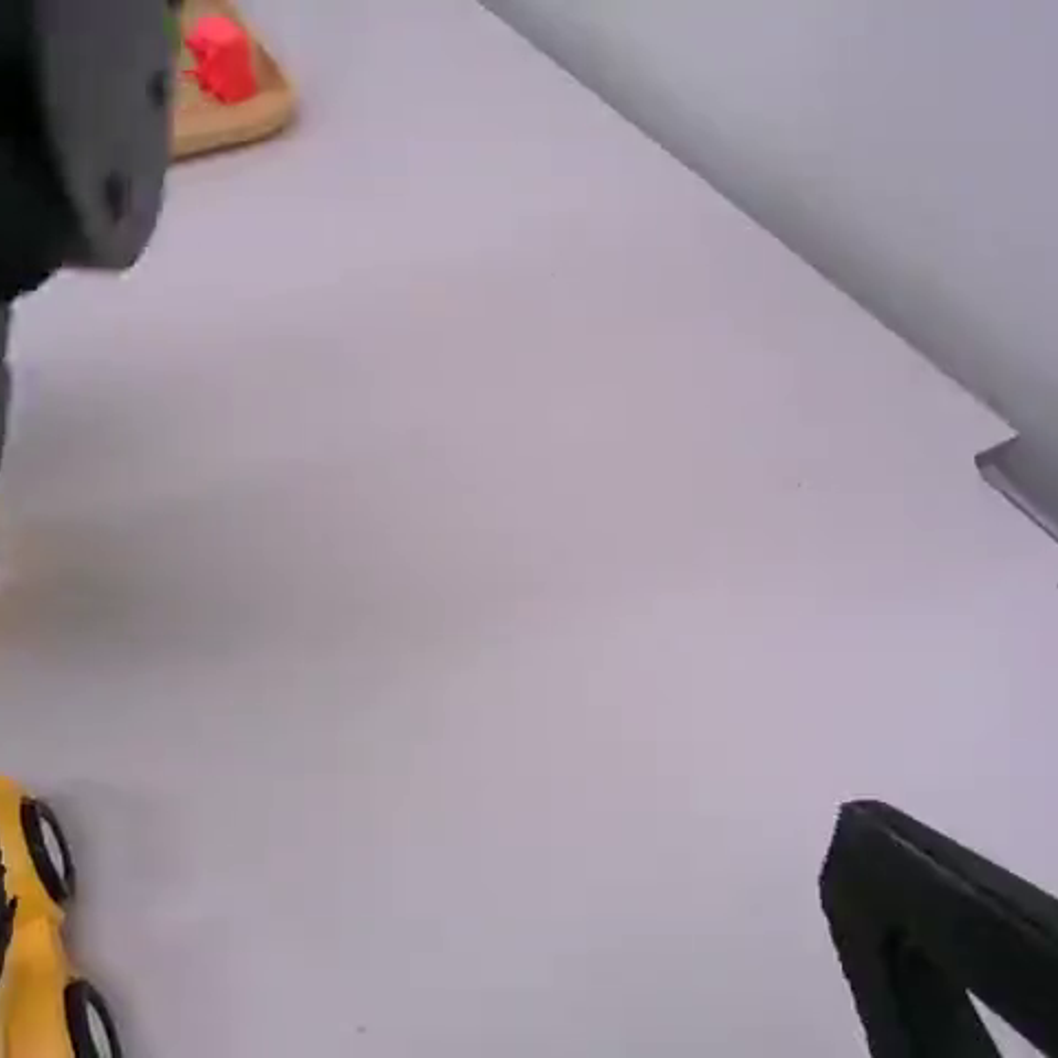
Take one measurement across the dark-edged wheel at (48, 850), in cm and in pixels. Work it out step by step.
Physical size ≈ 2.6 cm
Endpoints: (31, 799), (65, 899)
Size in the image = √((65 − 31)² + (899 − 799)²) = 106 px
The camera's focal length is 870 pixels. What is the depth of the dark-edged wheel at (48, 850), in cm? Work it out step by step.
Depth = focal length × physical size ÷ size in the image = 870 × 2.6 ÷ 106 = 21.3 cm
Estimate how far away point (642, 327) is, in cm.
36.6
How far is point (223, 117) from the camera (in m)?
0.463
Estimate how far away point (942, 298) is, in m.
0.363
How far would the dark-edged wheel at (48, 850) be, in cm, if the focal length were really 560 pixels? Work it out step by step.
Depth = focal length × physical size ÷ size in the image = 560 × 2.6 ÷ 106 = 13.7 cm
